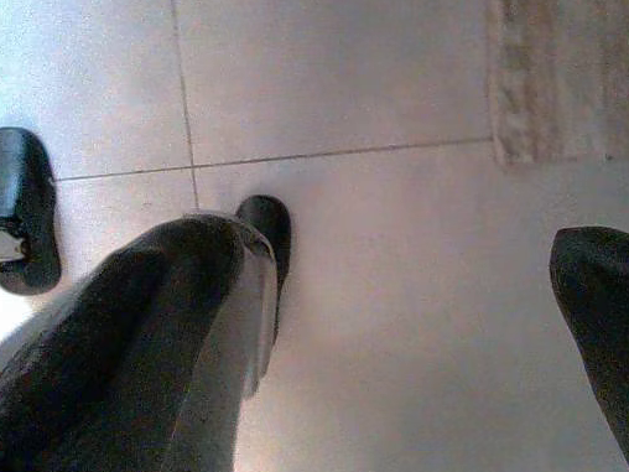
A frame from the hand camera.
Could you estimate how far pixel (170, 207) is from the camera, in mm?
614 mm

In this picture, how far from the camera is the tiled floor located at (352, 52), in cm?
58.0 cm

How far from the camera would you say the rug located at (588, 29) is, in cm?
56.3 cm

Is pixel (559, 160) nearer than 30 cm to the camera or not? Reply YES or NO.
NO

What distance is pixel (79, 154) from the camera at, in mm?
605 mm

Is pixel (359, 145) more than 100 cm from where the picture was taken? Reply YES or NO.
NO

